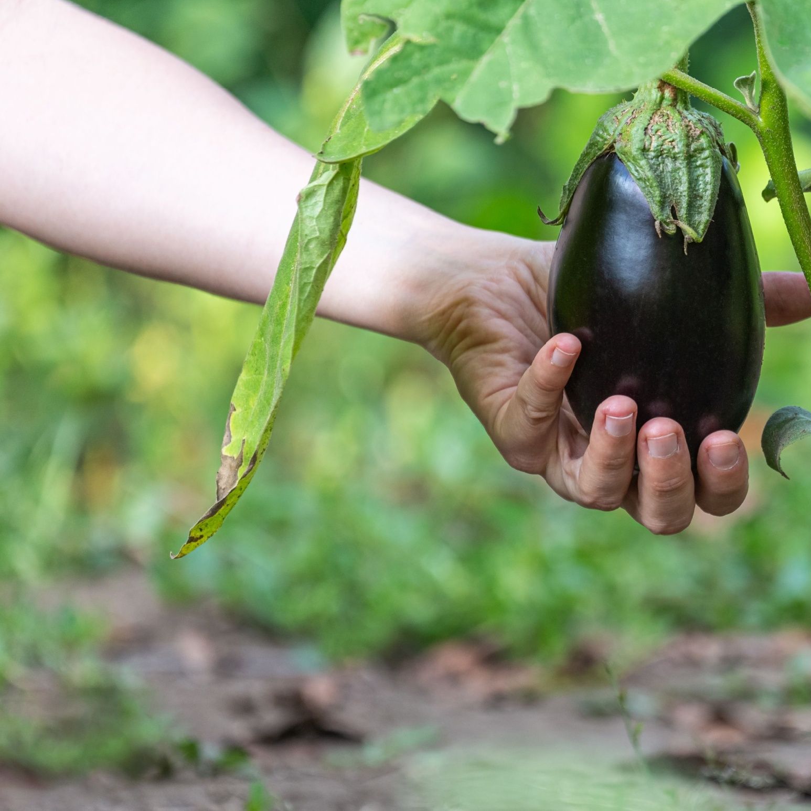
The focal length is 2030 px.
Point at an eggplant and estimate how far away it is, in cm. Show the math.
Location: (660, 305)
Edges: (597, 158), (712, 431)
Size in the image = sqrt((712 - 597)^2 + (431 - 158)^2) = 296 px
True size ≈ 13.3 cm
Distance = focal length * true size / size in the image = 2030 * 13.3 / 296 = 91.2 cm
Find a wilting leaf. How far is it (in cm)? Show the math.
Location: (281, 334)
Edges: (182, 554), (352, 161)
Size in the image = sqrt((352 - 182)^2 + (554 - 161)^2) = 428 px
True size ≈ 18.3 cm
Distance = focal length * true size / size in the image = 2030 * 18.3 / 428 = 86.8 cm
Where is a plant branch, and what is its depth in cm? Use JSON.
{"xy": [808, 237], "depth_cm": 85.3}
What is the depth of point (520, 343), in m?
1.154
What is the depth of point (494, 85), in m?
0.722
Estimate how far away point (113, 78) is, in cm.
118.6
